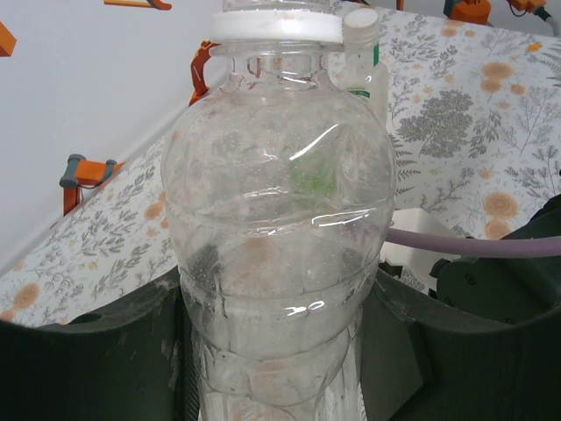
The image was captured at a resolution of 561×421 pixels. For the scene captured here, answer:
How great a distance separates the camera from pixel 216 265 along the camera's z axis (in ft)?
0.239

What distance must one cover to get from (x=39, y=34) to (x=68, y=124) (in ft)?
0.440

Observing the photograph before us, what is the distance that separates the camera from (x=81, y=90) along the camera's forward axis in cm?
55.7

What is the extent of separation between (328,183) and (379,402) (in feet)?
0.200

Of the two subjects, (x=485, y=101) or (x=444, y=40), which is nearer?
(x=485, y=101)

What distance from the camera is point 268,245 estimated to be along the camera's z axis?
0.229ft

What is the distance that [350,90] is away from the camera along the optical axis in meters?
0.449

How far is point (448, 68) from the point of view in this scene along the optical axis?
607mm

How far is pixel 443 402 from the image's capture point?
0.060 m

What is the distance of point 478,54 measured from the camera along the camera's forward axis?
61.1 centimetres

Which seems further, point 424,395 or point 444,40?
point 444,40

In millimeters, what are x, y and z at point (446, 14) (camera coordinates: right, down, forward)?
(373, -433, 748)

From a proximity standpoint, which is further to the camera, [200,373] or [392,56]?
[392,56]

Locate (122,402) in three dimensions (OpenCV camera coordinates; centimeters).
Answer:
(-3.0, 3.7, 6.7)

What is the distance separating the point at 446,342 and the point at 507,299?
13.9 cm

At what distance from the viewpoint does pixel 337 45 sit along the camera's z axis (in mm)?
75

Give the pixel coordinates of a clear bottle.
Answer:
[276, 218]

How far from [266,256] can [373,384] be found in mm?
56
